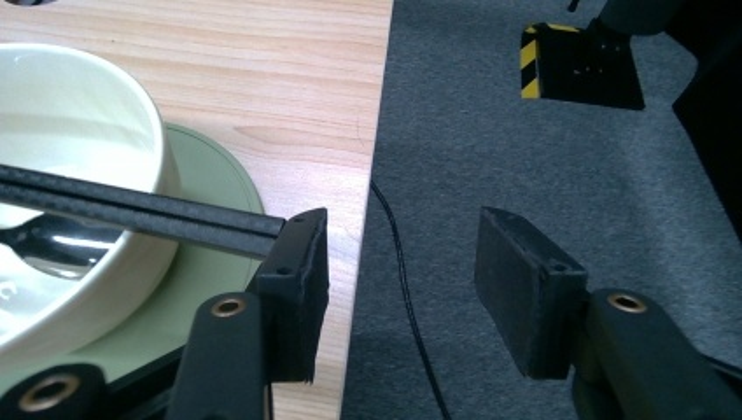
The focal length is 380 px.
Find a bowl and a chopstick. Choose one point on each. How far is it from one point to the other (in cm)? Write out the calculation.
Bowl: pixel (81, 121), depth ≈ 16.6 cm
Chopstick: pixel (240, 231), depth ≈ 9.3 cm
Offset in the image plane ≈ 10.5 cm
Depth offset = 16.6 - 9.3 = 7.3 cm
Distance = √(offset in the image plane² + depth offset²) = √(10.5² + 7.3²) = 12.8 cm
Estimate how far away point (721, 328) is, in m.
0.855
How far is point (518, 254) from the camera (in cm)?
7.8
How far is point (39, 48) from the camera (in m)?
0.144
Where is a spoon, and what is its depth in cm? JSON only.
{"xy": [58, 244], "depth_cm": 14.2}
